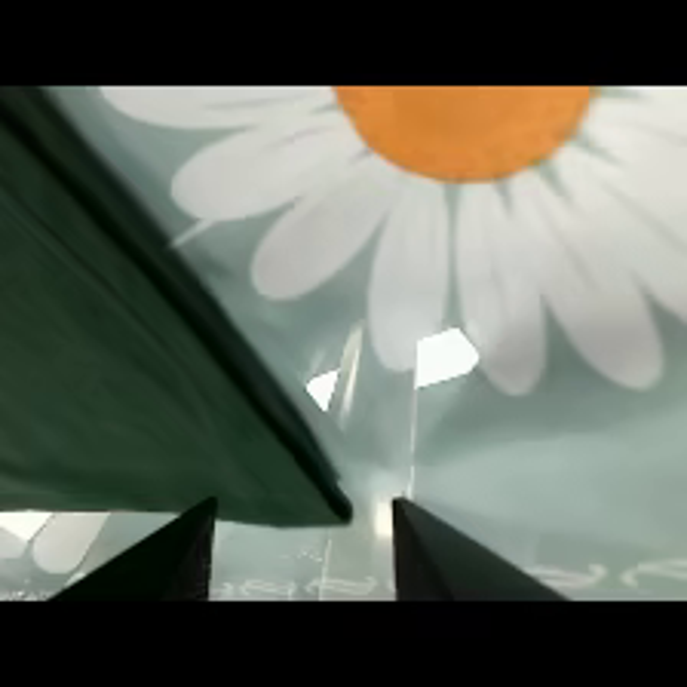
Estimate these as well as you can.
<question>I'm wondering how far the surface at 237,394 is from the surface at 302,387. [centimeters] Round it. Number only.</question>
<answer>2</answer>
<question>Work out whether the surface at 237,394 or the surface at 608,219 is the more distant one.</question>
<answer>surface at 237,394</answer>
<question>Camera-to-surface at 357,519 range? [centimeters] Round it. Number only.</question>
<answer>23</answer>
